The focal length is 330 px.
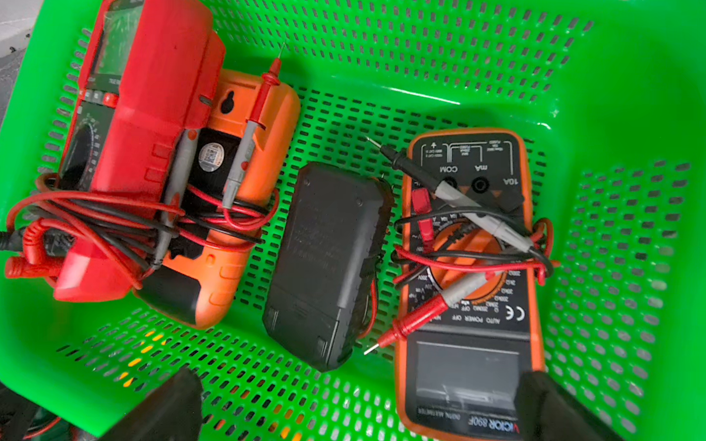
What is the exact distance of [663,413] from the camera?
131 millimetres

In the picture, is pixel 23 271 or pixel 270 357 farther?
pixel 270 357

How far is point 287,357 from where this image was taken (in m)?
0.24

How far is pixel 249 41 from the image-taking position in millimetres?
253

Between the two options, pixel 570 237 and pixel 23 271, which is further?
pixel 570 237

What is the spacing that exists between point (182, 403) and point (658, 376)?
0.574ft

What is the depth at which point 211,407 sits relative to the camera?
0.635 ft

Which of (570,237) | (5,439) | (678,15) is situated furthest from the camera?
(5,439)

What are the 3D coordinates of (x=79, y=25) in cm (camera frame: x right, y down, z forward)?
(-17.0, -11.4, 20.5)

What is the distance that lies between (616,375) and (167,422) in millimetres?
182

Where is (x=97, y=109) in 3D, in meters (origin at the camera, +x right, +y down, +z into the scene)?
(-0.144, -0.059, 0.188)

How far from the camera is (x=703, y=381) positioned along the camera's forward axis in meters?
0.12

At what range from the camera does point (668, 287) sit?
13.6 centimetres

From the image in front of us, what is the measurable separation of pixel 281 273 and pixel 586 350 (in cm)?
18.1

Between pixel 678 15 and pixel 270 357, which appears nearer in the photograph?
pixel 678 15

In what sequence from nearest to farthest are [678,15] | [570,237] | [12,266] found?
[678,15] < [12,266] < [570,237]

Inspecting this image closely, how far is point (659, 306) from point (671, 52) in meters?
0.10

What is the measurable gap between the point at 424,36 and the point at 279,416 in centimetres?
22.4

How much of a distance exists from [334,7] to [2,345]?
0.26 metres

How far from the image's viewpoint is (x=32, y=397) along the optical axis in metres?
0.19

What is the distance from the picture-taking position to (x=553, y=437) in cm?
8.1

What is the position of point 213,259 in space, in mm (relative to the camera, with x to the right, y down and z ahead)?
(-90, 22, 222)

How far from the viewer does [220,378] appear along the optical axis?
0.21m
